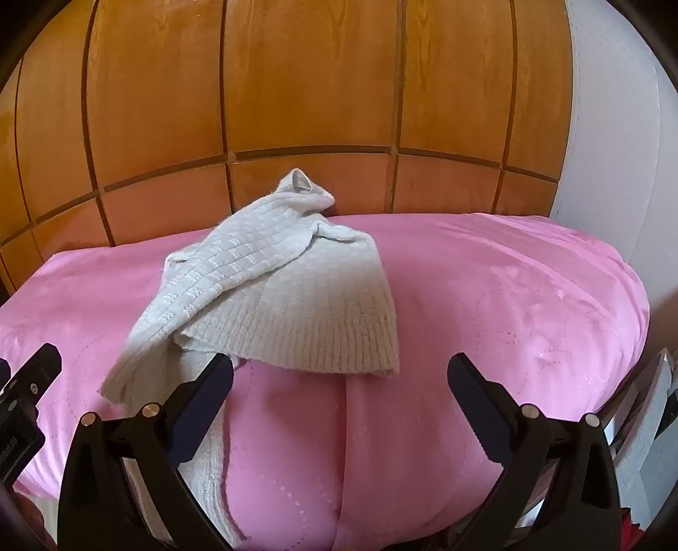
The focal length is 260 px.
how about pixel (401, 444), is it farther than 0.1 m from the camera yes
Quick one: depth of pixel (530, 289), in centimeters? about 35.7 cm
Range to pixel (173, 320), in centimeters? about 19.9 cm
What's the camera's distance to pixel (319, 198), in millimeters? about 524 mm
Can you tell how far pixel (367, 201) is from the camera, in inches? about 25.1 in
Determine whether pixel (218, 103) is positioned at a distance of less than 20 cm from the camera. no
